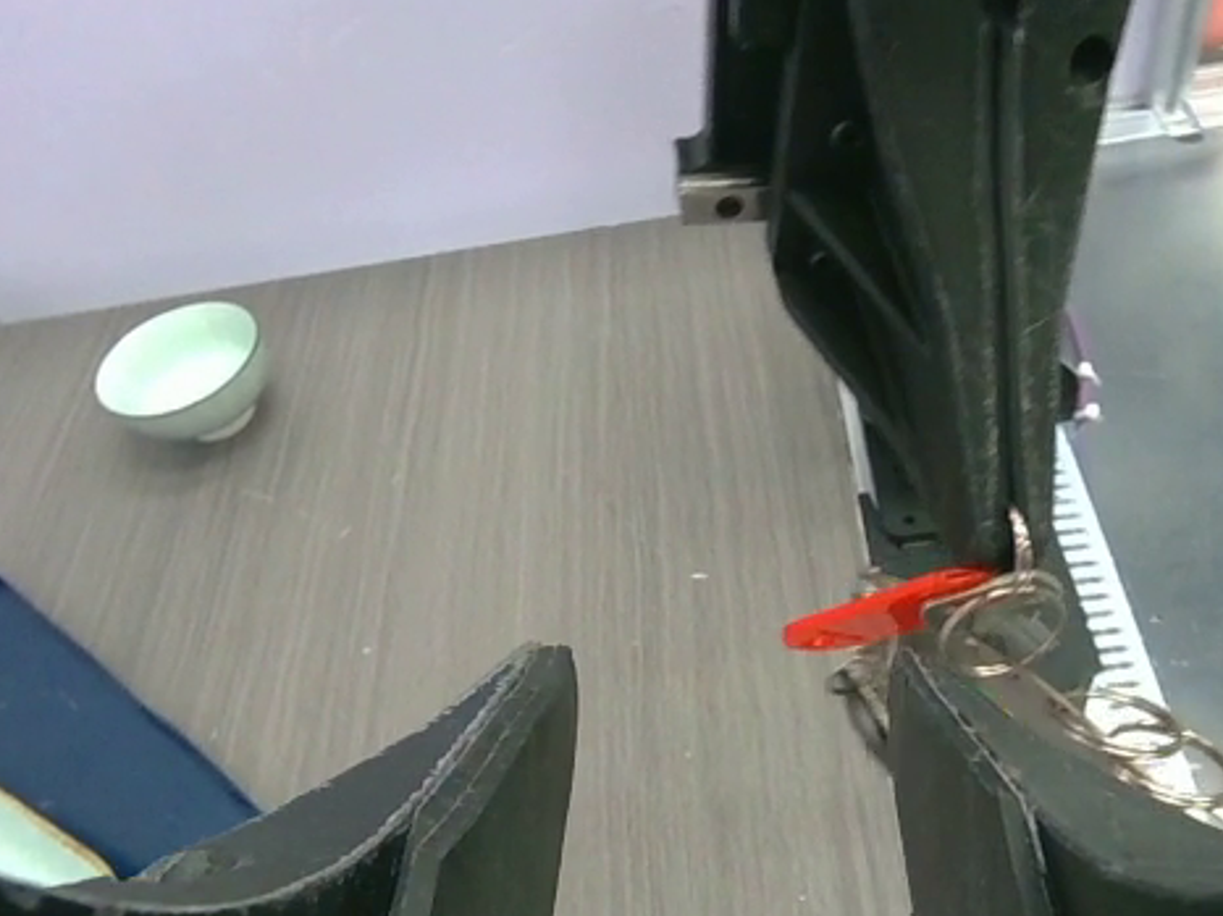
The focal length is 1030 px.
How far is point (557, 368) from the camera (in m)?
0.706
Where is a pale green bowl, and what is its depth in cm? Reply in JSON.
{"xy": [182, 376], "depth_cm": 70.6}
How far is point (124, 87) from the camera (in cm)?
72.6
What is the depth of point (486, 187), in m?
0.803
